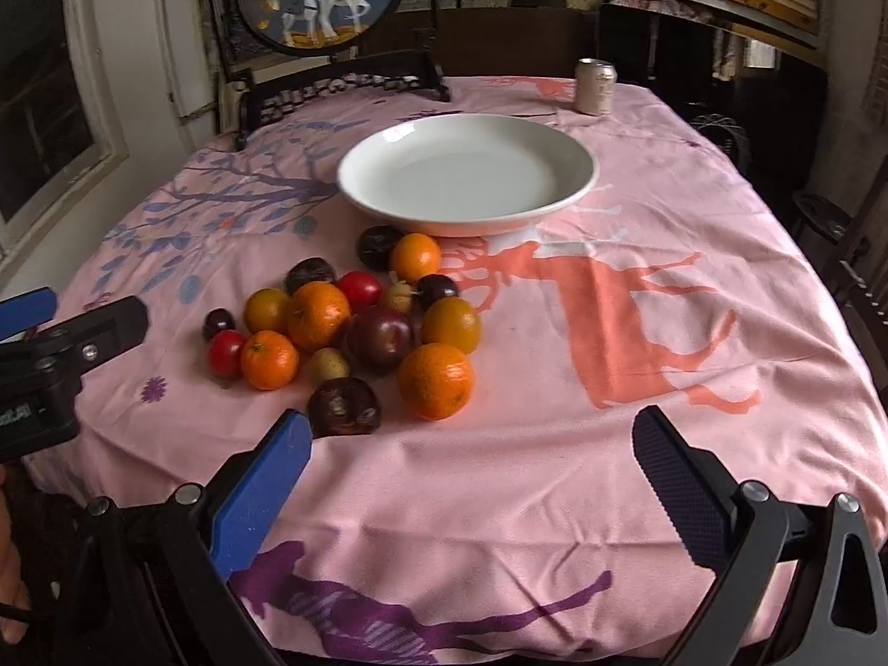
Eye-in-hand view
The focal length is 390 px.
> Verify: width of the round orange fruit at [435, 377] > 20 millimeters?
Yes
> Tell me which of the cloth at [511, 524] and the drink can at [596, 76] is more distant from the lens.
The drink can
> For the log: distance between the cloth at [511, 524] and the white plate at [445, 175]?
334 millimeters
